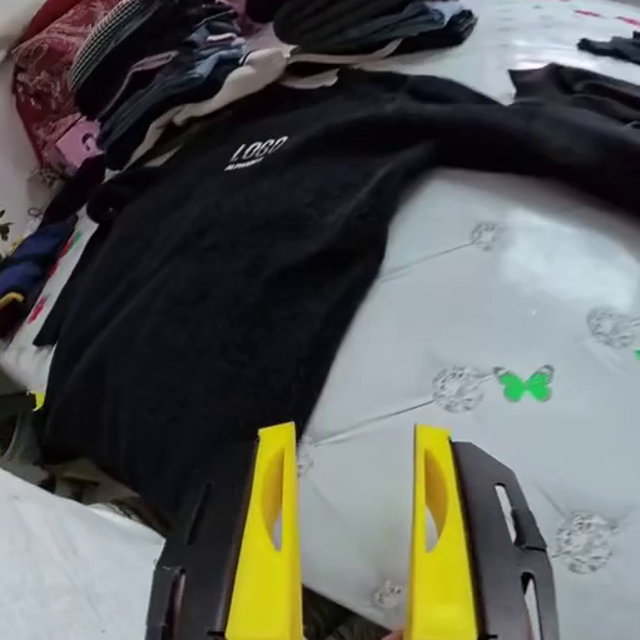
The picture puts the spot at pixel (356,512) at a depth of 22.2cm.
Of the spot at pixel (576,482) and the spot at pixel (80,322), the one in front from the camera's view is the spot at pixel (576,482).
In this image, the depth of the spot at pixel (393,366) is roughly 27.8cm.
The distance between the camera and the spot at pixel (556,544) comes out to 15.6cm.
